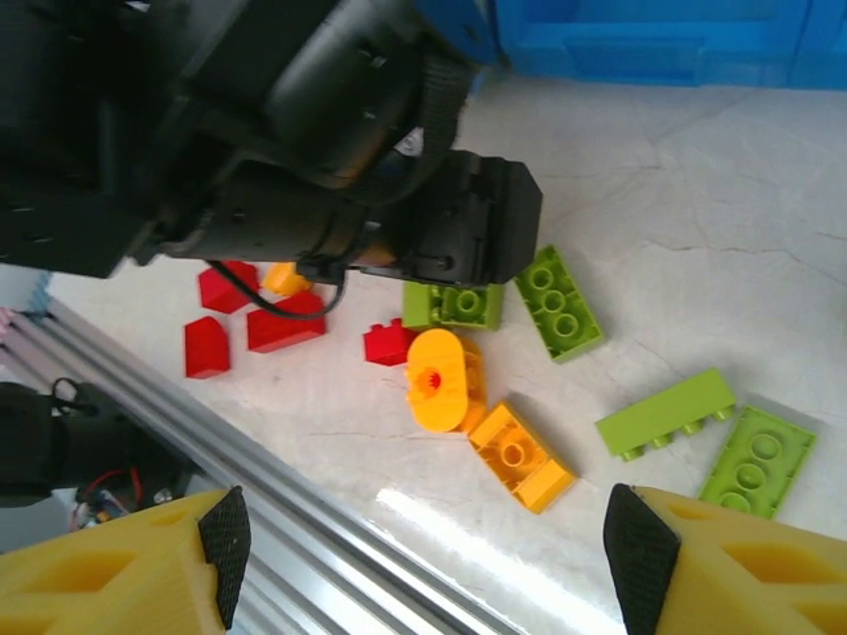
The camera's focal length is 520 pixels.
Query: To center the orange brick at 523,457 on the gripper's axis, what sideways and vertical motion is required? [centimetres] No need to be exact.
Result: Move 6 centimetres to the right and 13 centimetres down.
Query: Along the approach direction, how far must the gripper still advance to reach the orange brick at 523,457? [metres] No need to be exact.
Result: 0.16 metres.
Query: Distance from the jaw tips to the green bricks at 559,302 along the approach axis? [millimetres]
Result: Looks like 209 millimetres.
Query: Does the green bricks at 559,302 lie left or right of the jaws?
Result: That's right.
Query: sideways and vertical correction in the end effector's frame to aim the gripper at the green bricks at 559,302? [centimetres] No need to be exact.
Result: The sideways and vertical offset from the gripper's axis to the green bricks at 559,302 is 8 centimetres to the right and 5 centimetres down.
